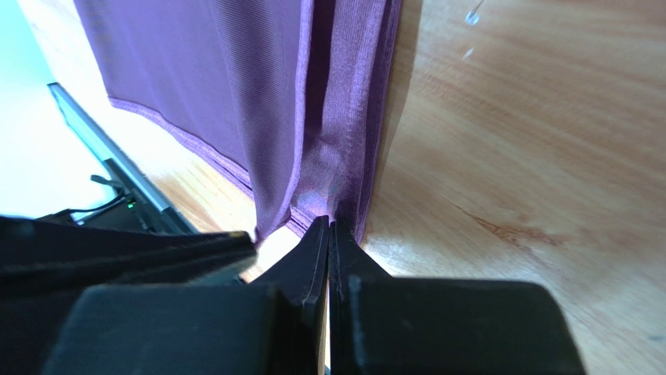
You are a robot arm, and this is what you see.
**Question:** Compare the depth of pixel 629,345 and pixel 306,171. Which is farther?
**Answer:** pixel 306,171

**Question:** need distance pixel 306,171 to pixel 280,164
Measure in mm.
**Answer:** 16

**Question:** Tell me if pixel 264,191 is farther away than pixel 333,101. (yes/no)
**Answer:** yes

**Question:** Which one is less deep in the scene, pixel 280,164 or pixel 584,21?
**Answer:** pixel 584,21

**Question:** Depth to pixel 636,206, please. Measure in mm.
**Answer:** 74

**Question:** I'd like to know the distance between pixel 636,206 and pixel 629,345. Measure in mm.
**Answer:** 42

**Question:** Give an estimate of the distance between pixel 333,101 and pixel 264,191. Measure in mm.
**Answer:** 66

